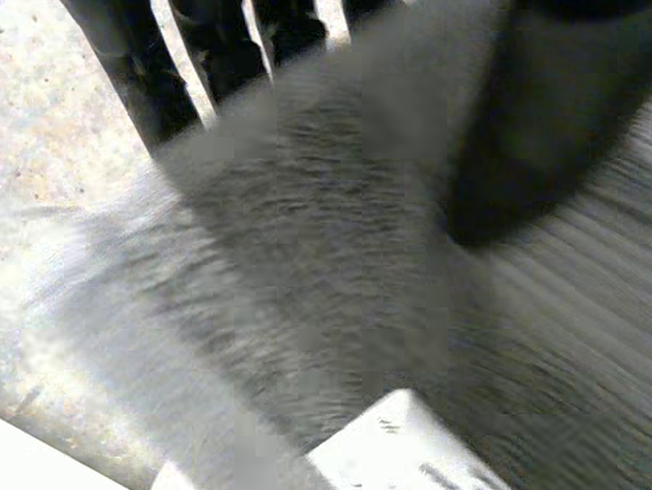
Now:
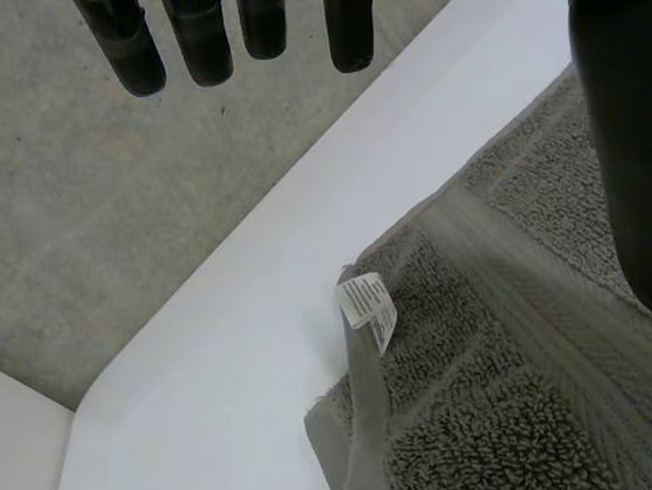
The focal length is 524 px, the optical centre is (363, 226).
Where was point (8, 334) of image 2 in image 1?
[73, 410]
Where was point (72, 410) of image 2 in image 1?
out of view
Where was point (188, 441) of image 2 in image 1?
out of view
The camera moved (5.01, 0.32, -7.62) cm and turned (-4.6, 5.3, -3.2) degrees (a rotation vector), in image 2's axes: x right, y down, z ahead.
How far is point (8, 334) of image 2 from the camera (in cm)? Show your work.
In image 1: (73, 410)
Lens distortion: small
Without the rotation = (73, 410) rotated by (4.6, -5.3, 3.2) degrees = (5, 355)
Parallax in y = 355 - 334 = 21 px
Pixels from centre = 355 - 226 = 129 px
Depth = (focal length * move down - pixels from centre * move ahead) / parallax = (524 * 0.32 - 129 * (-7.62)) / 21 = (167.68 - (-982.98)) / 21 = 1150.66 / 21 = 54.8 cm
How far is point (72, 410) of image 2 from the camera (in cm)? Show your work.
In image 1: out of view, so can't triangulate
Depth by eye: about 58.5 cm
